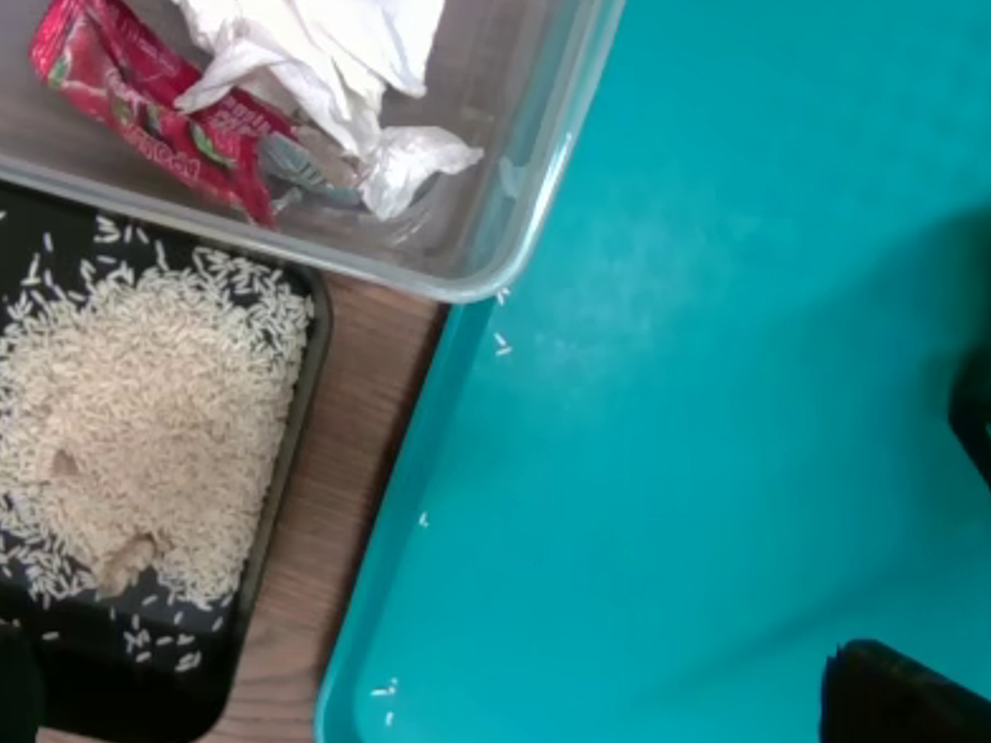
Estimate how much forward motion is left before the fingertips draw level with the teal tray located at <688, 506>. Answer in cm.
20.8 centimetres more.
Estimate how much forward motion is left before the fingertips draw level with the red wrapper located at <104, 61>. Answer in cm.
19.9 centimetres more.
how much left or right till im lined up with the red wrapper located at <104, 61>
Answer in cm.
About 10.3 centimetres to the left.
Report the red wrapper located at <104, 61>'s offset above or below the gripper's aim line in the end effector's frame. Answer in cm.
It's 5.0 centimetres up in the gripper's frame.
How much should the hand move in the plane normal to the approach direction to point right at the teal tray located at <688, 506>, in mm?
It's 102 millimetres to the right and 121 millimetres down in the gripper's frame.
